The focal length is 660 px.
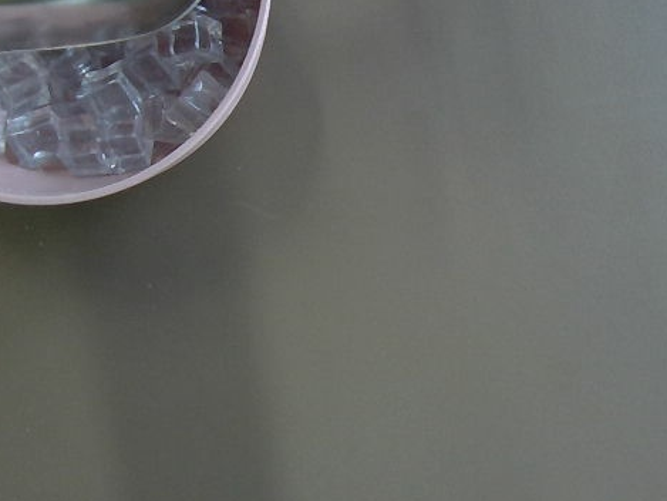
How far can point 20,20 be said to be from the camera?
0.967 feet

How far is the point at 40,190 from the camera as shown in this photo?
0.310 metres

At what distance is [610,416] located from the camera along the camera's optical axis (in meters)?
0.368

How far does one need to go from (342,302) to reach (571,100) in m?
0.173

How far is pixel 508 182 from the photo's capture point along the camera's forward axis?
0.366 m

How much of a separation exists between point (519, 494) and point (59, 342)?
0.915 ft

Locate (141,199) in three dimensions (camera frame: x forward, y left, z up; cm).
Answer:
(38.1, 10.9, 2.9)

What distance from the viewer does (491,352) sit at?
37.2 cm

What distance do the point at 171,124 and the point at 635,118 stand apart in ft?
0.821

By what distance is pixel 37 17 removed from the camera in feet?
0.961

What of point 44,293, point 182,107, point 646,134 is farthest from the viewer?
point 44,293

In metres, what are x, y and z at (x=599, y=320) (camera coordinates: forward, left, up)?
(0.366, -0.151, -0.040)

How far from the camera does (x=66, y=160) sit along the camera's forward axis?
334mm

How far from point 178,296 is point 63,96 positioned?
12.3 centimetres

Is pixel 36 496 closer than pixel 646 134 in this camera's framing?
No

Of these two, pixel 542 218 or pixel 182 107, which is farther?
pixel 542 218

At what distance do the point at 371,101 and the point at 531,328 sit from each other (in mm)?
157

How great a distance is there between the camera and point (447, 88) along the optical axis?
0.366 meters

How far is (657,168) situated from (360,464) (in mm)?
239

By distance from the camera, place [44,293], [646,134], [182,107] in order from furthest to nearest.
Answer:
[44,293]
[646,134]
[182,107]

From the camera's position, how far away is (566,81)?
1.183ft

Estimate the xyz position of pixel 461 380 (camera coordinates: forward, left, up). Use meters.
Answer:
(0.374, -0.073, -0.075)
